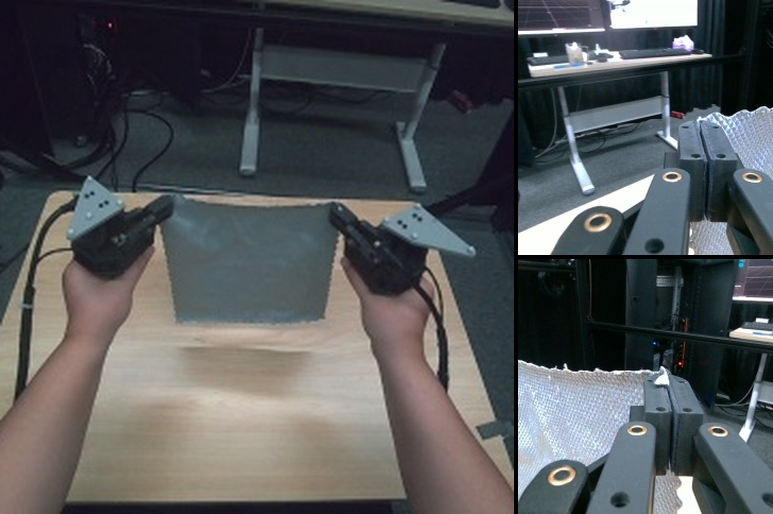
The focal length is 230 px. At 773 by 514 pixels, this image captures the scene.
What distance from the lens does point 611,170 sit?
1.624 metres

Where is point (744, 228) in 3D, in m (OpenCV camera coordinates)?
(0.030, 0.031, 0.066)

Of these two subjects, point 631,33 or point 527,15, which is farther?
point 631,33

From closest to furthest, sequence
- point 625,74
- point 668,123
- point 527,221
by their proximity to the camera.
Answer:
point 625,74 < point 527,221 < point 668,123

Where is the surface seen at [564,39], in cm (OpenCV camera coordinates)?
(-51.7, -56.7, 156.4)

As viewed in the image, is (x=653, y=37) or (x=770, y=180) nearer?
(x=770, y=180)

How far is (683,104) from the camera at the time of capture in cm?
242.0

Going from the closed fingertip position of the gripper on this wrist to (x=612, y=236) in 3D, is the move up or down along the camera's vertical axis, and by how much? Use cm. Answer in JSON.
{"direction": "down", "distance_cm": 1.7}

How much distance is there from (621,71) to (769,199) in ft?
3.456

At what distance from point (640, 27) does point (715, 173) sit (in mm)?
1602

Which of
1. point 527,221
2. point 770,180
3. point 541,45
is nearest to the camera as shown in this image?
point 770,180

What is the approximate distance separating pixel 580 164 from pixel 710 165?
1.653 m

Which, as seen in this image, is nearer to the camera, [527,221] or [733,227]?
[733,227]

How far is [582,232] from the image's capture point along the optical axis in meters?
0.056

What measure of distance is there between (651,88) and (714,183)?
80.04 inches

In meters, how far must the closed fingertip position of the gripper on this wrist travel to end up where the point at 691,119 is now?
2.269

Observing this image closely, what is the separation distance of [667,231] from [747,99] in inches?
55.68

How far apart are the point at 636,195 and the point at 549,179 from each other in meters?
1.293

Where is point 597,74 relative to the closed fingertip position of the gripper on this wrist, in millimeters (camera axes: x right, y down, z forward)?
(-225, -235, 899)

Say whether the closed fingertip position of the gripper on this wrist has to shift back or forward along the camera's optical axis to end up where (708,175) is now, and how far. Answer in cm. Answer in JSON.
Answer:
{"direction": "back", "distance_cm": 3.1}

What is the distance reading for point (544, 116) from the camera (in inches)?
71.18

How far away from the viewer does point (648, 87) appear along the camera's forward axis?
81.33 inches

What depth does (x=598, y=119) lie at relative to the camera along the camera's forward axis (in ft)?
5.514

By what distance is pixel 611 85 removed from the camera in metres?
1.933

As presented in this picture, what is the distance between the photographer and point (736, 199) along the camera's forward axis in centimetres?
6.7

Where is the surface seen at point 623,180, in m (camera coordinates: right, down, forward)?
(-0.134, 0.343, 1.502)

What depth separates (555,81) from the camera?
94.1 cm
